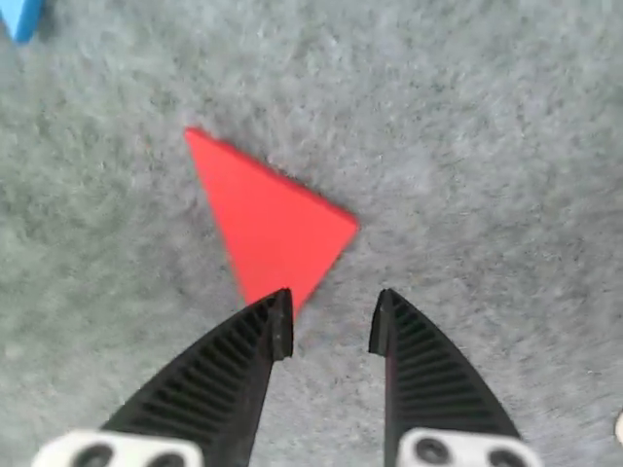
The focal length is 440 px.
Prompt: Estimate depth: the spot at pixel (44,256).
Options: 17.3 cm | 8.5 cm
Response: 17.3 cm

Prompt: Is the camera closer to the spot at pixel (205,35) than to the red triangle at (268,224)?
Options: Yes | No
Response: Yes

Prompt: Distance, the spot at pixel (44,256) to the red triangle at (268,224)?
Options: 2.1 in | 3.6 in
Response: 3.6 in

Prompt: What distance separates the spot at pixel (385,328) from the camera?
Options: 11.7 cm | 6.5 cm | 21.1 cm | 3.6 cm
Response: 11.7 cm

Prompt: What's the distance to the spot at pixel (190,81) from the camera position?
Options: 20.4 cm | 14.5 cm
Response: 14.5 cm

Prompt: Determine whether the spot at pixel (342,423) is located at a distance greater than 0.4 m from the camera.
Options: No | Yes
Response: No

